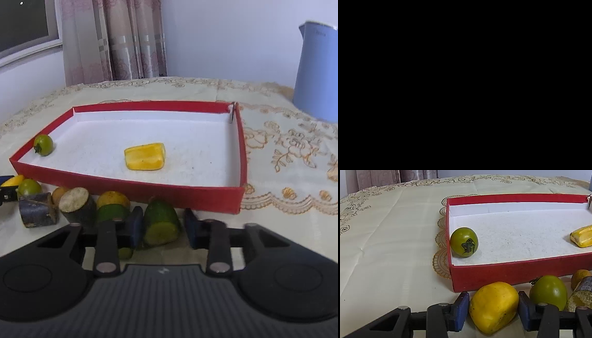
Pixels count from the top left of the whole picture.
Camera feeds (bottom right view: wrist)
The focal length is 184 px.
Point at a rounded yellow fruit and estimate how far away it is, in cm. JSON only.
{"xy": [493, 313], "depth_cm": 13.1}
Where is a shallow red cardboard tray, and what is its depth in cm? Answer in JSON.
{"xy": [519, 272], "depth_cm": 17.8}
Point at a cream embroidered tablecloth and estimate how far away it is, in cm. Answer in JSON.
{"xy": [371, 245], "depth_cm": 23.7}
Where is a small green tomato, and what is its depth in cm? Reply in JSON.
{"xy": [463, 245], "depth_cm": 20.6}
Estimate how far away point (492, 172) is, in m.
1.179
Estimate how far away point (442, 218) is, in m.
0.315
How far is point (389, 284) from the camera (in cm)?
18.0
